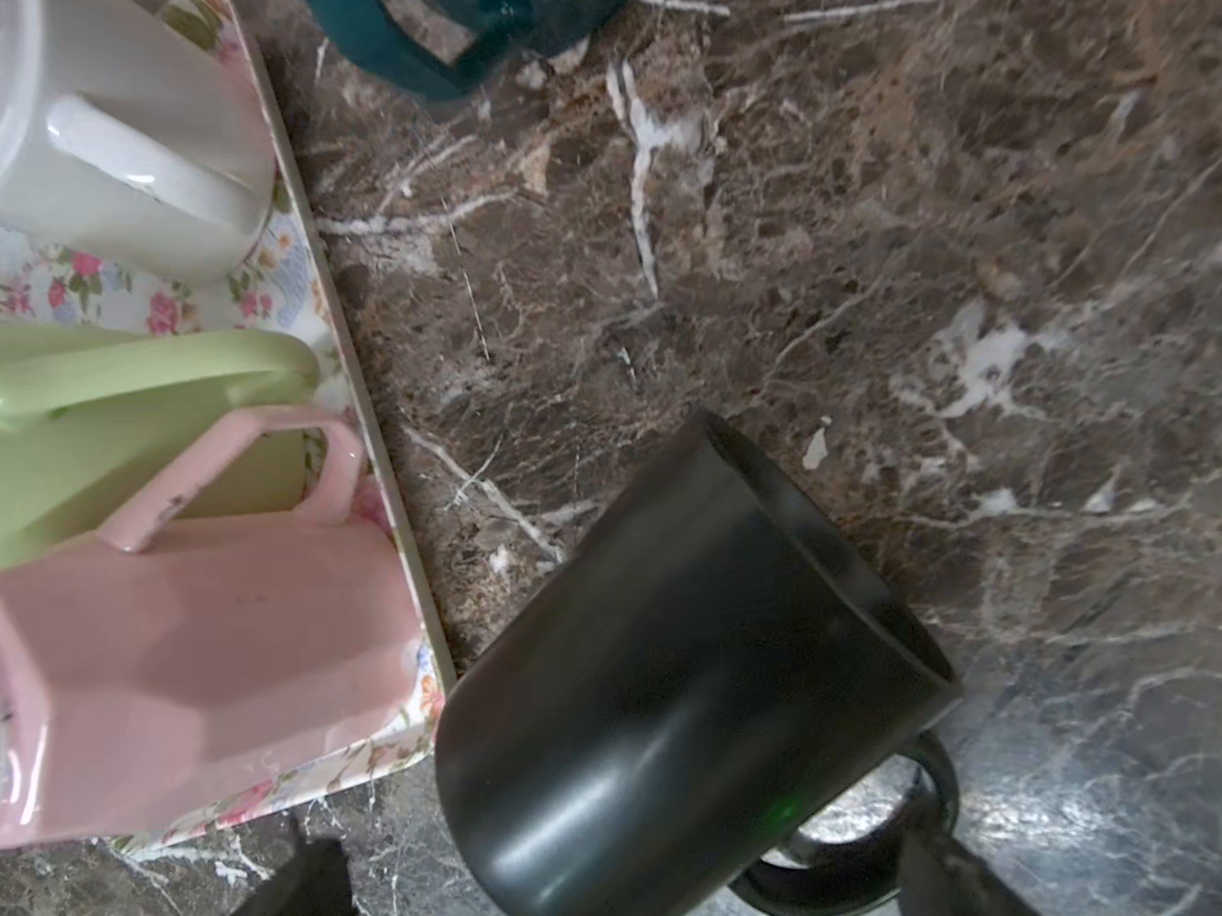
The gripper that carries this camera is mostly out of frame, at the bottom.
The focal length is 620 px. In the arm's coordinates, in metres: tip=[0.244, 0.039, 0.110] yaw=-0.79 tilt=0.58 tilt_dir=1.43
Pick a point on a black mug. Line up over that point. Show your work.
Black mug: pixel (713, 669)
Where the gripper would land: (677, 800)
Error right in the image ~ 0.007 m
Error up in the image ~ 0.025 m
Image right, in the arm's axes = (cos(yaw), sin(yaw)) = (cos(-0.79), sin(-0.79)) = (0.704, -0.710)
Image up, in the arm's axes = (-sin(yaw), cos(yaw)) = (0.710, 0.704)
Move = error right * image right + error up * image up = 0.007 * (0.704, -0.710) + 0.025 * (0.710, 0.704) = (0.023, 0.013) m
Goal = tip + move = (0.244, 0.039) + (0.023, 0.013) = (0.267, 0.052) m
Length of the move = sqrt(0.023**2 + 0.013**2) = 0.026 m
Lined up to begin with (within 0.02 m)? 0.026 >= 0.02, so no
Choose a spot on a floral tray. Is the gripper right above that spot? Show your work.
Floral tray: pixel (23, 280)
Where the gripper would land: (677, 800)
Error right in the image ~ -0.368 m
Error up in the image ~ 0.159 m
Image right, in the arm's axes = (cos(yaw), sin(yaw)) = (cos(-0.79), sin(-0.79)) = (0.704, -0.710)
Image up, in the arm's axes = (-sin(yaw), cos(yaw)) = (0.710, 0.704)
Move = error right * image right + error up * image up = -0.368 * (0.704, -0.710) + 0.159 * (0.710, 0.704) = (-0.146, 0.373) m
Goal = tip + move = (0.244, 0.039) + (-0.146, 0.373) = (0.098, 0.412) m
Length of the move = sqrt((-0.146)**2 + 0.373**2) = 0.401 m
Lined up (within 0.02 m)? 0.401 >= 0.02, so no
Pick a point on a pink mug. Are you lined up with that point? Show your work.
Pink mug: pixel (127, 676)
Where the gripper would land: (677, 800)
Error right in the image ~ -0.120 m
Error up in the image ~ 0.017 m
Image right, in the arm's axes = (cos(yaw), sin(yaw)) = (cos(-0.79), sin(-0.79)) = (0.704, -0.710)
Image up, in the arm's axes = (-sin(yaw), cos(yaw)) = (0.710, 0.704)
Move = error right * image right + error up * image up = -0.120 * (0.704, -0.710) + 0.017 * (0.710, 0.704) = (-0.072, 0.097) m
Goal = tip + move = (0.244, 0.039) + (-0.072, 0.097) = (0.172, 0.136) m
Length of the move = sqrt((-0.072)**2 + 0.097**2) = 0.121 m
Lined up (within 0.02 m)? 0.121 >= 0.02, so no
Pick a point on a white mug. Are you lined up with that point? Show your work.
White mug: pixel (66, 123)
Where the gripper would land: (677, 800)
Error right in the image ~ -0.189 m
Error up in the image ~ 0.158 m
Image right, in the arm's axes = (cos(yaw), sin(yaw)) = (cos(-0.79), sin(-0.79)) = (0.704, -0.710)
Image up, in the arm's axes = (-sin(yaw), cos(yaw)) = (0.710, 0.704)
Move = error right * image right + error up * image up = -0.189 * (0.704, -0.710) + 0.158 * (0.710, 0.704) = (-0.021, 0.245) m
Goal = tip + move = (0.244, 0.039) + (-0.021, 0.245) = (0.223, 0.284) m
Length of the move = sqrt((-0.021)**2 + 0.245**2) = 0.246 m
Lined up (within 0.02 m)? 0.246 >= 0.02, so no
